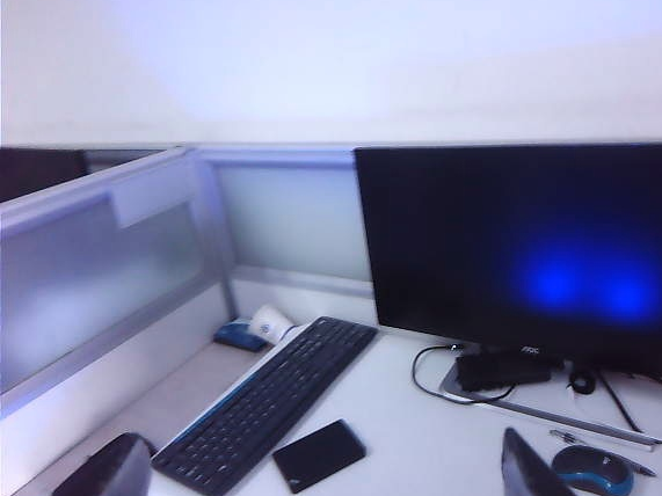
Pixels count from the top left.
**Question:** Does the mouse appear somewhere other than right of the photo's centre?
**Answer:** no

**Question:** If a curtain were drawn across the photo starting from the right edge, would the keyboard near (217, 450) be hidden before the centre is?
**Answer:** no

